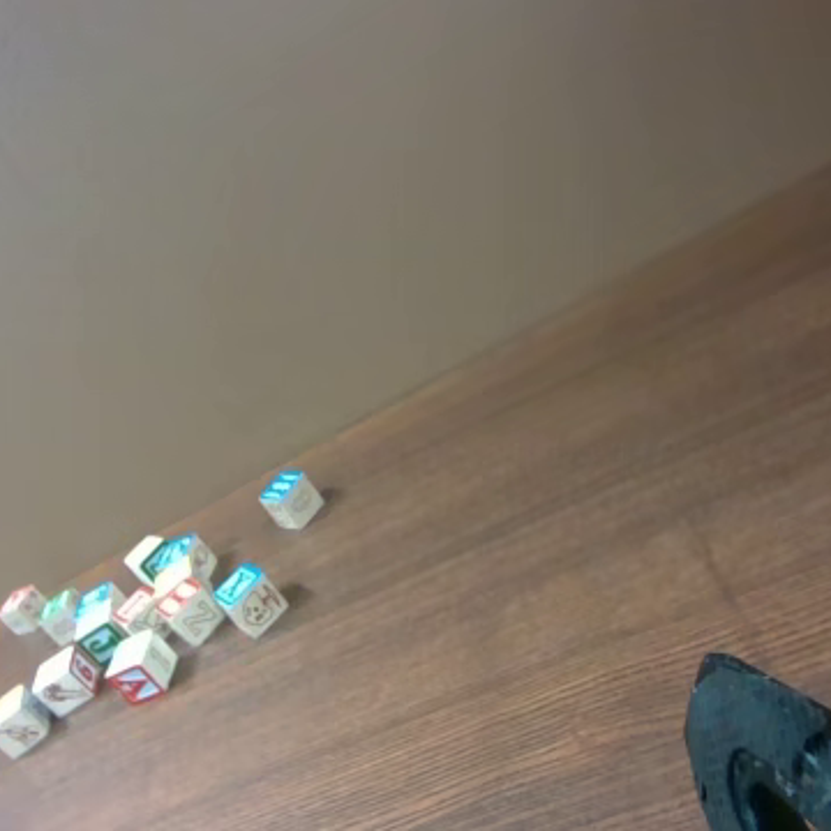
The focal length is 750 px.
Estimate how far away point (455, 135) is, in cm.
54.7
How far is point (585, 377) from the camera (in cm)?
49.6
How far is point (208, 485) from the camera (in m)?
0.68
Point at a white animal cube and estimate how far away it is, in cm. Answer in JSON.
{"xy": [19, 719], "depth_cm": 50.6}
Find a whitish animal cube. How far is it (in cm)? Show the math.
Position in the image: (141, 668)
Edges: (121, 690), (166, 644)
Span in pixels = sqrt((166 - 121)^2 + (690 - 644)^2) = 64 px
True span: about 3.9 cm
Distance = focal length * true span / span in pixels = 750 * 3.9 / 64 = 45.7 cm
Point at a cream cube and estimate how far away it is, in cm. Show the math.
Position in the image: (188, 610)
Edges: (170, 590), (211, 631)
Span in pixels = sqrt((211 - 170)^2 + (631 - 590)^2) = 58 px
True span: about 3.8 cm
Distance = focal length * true span / span in pixels = 750 * 3.8 / 58 = 49.1 cm
